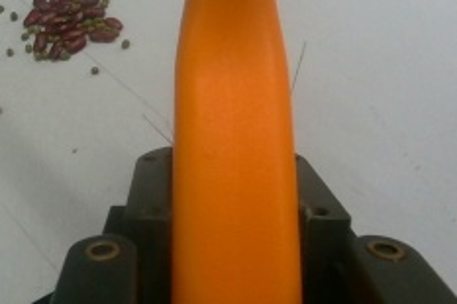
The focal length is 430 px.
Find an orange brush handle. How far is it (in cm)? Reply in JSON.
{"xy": [236, 271], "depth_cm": 7.1}
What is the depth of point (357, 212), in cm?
20.6
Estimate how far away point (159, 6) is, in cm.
28.0
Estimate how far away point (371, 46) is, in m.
0.261
